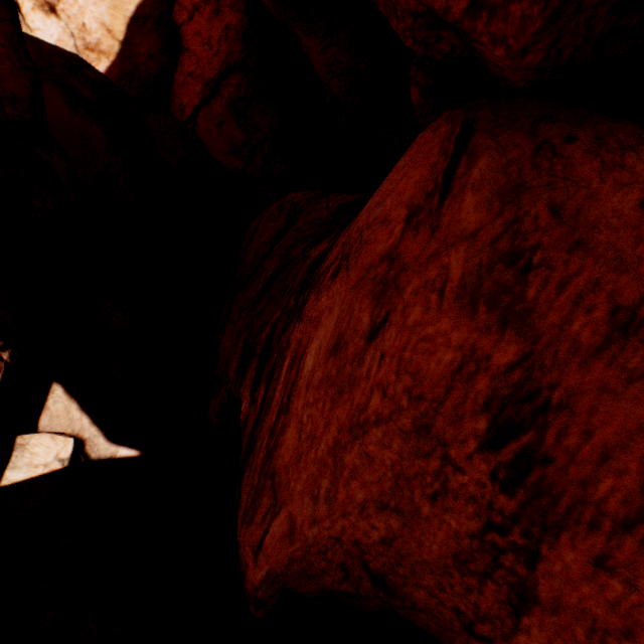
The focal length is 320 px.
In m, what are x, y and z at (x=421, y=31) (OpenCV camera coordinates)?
(0.70, -2.06, 2.28)

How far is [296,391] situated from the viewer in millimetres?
3109

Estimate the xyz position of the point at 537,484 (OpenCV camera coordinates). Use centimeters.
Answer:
(128, 96, 190)

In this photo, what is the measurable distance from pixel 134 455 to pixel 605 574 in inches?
232

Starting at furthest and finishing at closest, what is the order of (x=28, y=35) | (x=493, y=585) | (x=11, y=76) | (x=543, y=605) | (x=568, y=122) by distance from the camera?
(x=28, y=35), (x=11, y=76), (x=568, y=122), (x=493, y=585), (x=543, y=605)

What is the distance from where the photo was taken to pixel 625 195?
81.3 inches

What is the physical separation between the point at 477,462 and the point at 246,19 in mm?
18964

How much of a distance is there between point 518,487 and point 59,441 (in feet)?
15.8

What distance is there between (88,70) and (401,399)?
9747mm

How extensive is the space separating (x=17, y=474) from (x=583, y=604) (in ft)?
16.3

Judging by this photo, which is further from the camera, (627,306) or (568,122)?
(568,122)

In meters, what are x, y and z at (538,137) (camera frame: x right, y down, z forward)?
(1.66, -1.41, 2.46)

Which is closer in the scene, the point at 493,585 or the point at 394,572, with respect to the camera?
the point at 493,585

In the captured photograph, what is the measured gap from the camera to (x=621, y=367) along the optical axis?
1.85 meters

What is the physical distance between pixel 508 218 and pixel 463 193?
43 cm

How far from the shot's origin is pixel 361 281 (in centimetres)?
299

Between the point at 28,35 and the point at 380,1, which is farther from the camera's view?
the point at 28,35

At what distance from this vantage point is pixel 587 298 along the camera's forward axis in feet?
6.56

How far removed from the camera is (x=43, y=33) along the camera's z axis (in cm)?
1424

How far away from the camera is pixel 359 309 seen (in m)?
2.89

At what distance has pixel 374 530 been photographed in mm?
2533

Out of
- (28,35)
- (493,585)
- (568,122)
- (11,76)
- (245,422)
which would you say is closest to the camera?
(493,585)

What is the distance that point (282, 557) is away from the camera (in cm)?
286
